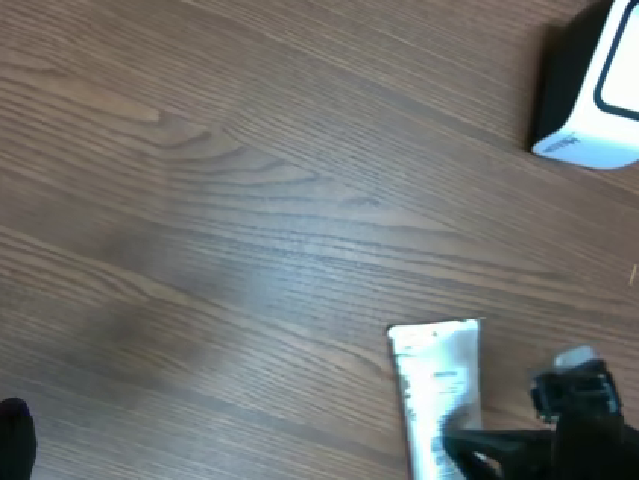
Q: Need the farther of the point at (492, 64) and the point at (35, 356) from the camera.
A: When the point at (492, 64) and the point at (35, 356) are compared by camera distance, the farther is the point at (492, 64).
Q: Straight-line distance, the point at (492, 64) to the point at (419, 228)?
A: The distance of the point at (492, 64) from the point at (419, 228) is about 15.9 cm.
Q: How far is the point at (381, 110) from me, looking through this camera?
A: The estimated depth of the point at (381, 110) from the camera is 41.5 cm.
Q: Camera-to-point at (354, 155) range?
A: In this image, the depth of the point at (354, 155) is roughly 40.8 cm.
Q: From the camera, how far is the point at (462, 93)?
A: The point at (462, 93) sits 43.3 cm from the camera.
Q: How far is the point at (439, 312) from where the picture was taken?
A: From where the picture was taken, the point at (439, 312) is about 41.9 cm away.
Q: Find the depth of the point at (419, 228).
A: The distance from the camera to the point at (419, 228) is 41.8 cm.
